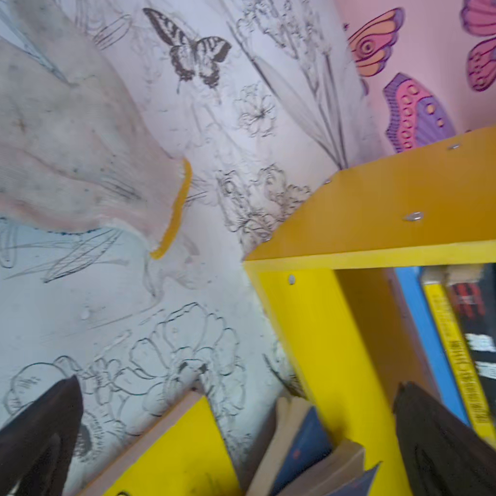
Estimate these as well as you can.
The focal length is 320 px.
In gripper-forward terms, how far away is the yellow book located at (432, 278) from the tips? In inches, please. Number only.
3.4

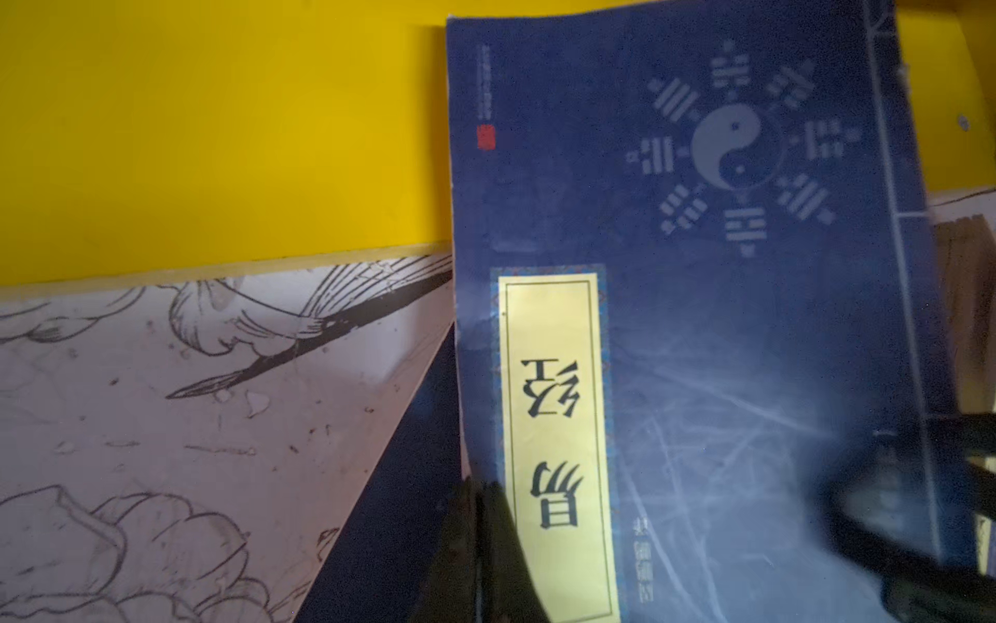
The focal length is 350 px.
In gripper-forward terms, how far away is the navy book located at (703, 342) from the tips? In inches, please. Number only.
0.9

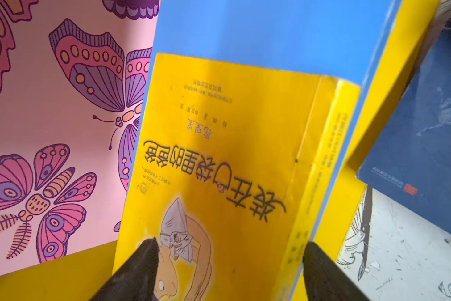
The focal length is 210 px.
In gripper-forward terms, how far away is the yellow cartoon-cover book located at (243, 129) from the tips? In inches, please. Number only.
1.3

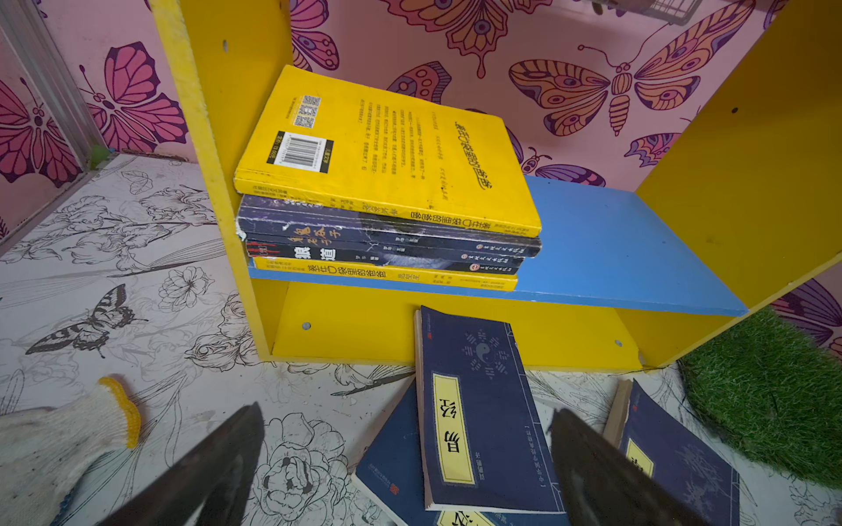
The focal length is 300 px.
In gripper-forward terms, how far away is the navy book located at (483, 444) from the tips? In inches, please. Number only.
4.5

